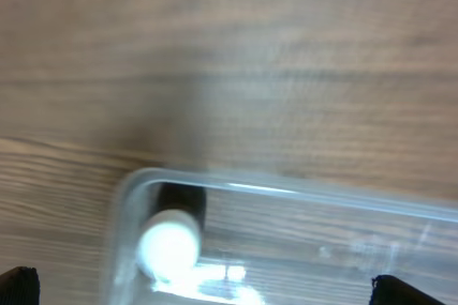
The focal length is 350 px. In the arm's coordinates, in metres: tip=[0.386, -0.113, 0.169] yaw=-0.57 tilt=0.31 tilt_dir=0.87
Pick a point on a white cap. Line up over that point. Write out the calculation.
White cap: pixel (170, 244)
Going straight down, the gripper lands at: (194, 212)
Offset right in the picture ≈ -0.011 m
Offset up in the picture ≈ -0.014 m
Picture right, in the arm's axes = (cos(yaw), sin(yaw)) = (cos(-0.57), sin(-0.57)) = (0.842, -0.540)
Picture up, in the arm's axes = (-sin(yaw), cos(yaw)) = (0.540, 0.842)
Move = offset right · picture right + offset up · picture up = -0.011 · (0.842, -0.540) + (-0.014) · (0.540, 0.842) = (-0.017, -0.006) m
New position = tip + move = (0.386, -0.113) + (-0.017, -0.006) = (0.369, -0.119) m
Distance to move = √((-0.017)² + (-0.006)²) = 0.018 m
Lined up already (within 0.02 m)? 0.018 < 0.02, so yes
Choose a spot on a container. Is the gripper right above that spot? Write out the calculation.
Container: pixel (305, 238)
Going straight down, the gripper lands at: (194, 212)
Offset right in the picture ≈ 0.094 m
Offset up in the picture ≈ -0.055 m
Picture right, in the arm's axes = (cos(yaw), sin(yaw)) = (cos(-0.57), sin(-0.57)) = (0.842, -0.540)
Picture up, in the arm's axes = (-sin(yaw), cos(yaw)) = (0.540, 0.842)
Move = offset right · picture right + offset up · picture up = 0.094 · (0.842, -0.540) + (-0.055) · (0.540, 0.842) = (0.049, -0.097) m
New position = tip + move = (0.386, -0.113) + (0.049, -0.097) = (0.435, -0.210) m
Distance to move = √(0.049² + (-0.097)²) = 0.109 m
Lined up (within 0.02 m)? 0.109 ≥ 0.02, so no
